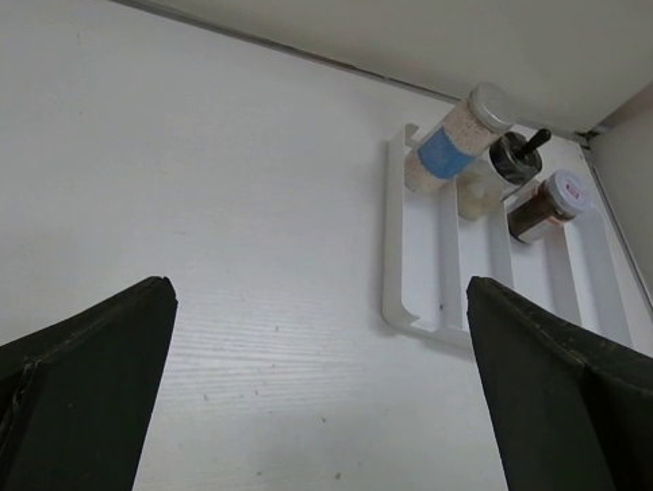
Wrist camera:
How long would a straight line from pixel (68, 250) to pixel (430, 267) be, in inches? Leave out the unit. 14.7
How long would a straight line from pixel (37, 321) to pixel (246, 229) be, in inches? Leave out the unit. 7.7
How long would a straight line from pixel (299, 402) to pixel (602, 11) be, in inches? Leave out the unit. 25.5
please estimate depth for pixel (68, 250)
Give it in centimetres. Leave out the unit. 42.9
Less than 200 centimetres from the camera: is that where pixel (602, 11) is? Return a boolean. true
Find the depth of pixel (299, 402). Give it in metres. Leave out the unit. 0.464
